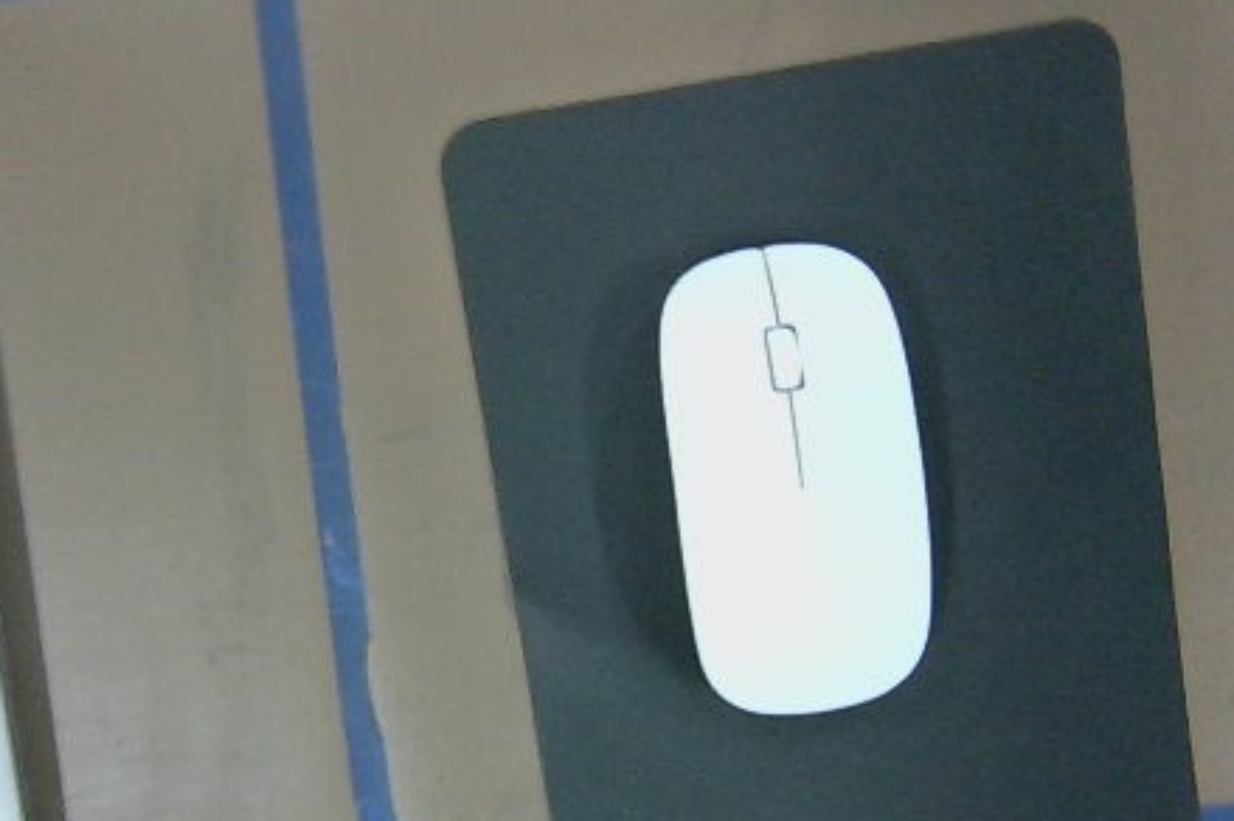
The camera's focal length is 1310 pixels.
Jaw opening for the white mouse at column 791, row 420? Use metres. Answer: 0.057
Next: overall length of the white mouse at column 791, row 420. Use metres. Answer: 0.111
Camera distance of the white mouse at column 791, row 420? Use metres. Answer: 0.302
